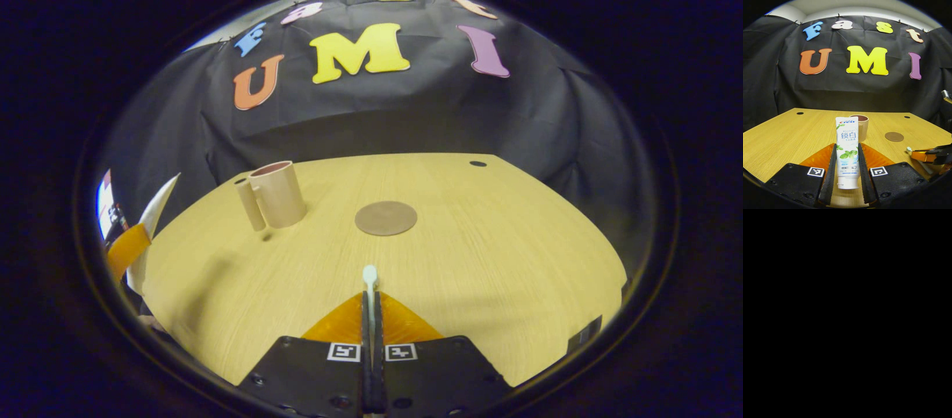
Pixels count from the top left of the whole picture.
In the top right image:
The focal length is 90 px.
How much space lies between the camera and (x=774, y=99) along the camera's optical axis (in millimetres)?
645

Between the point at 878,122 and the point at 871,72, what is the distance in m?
0.423

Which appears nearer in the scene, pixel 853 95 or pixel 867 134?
pixel 867 134

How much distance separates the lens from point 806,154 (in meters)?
0.222

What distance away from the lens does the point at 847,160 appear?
0.312ft

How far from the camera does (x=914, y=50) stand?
1.921 ft

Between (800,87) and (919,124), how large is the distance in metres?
0.931

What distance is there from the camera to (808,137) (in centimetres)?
30.9

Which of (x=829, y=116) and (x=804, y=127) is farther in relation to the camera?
(x=829, y=116)

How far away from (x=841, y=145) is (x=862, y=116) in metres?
0.258

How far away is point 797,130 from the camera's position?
0.350m

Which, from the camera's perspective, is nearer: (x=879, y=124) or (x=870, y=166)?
(x=870, y=166)

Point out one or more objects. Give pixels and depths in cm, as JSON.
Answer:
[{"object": "beige cup", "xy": [862, 126], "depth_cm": 30.5}, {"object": "white toothpaste tube", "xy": [847, 145], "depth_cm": 11.0}, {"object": "coaster", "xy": [894, 136], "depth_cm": 34.1}]

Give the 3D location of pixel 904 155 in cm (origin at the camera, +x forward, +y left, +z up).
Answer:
(21.9, -18.9, -19.1)

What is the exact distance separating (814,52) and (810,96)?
0.443 metres

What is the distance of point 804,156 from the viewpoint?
0.693 ft

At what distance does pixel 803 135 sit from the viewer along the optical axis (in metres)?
0.318

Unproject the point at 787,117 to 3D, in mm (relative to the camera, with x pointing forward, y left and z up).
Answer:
(471, 364, -88)
